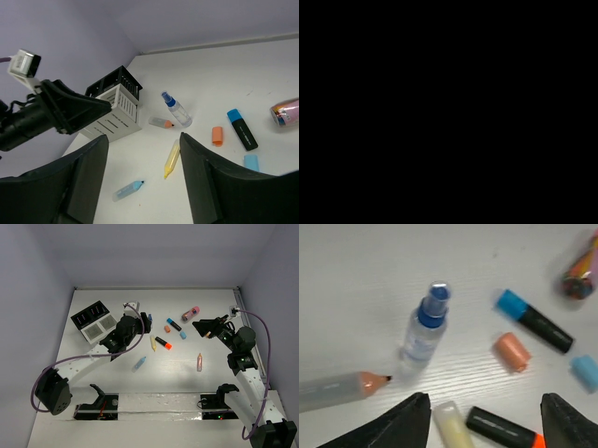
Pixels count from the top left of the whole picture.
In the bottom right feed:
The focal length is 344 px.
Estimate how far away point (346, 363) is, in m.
0.330
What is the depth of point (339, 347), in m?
0.333
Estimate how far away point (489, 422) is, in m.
0.345
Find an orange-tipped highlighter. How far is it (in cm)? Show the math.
Pixel: (508, 434)
Edge pixels: (504, 445), (515, 424)
Size in the image = sqrt((515 - 504)**2 + (445 - 424)**2) = 24 px
Real size ~ 2.5 cm
Distance from the camera = focal length * real size / size in the image = 344 * 2.5 / 24 = 35.8 cm
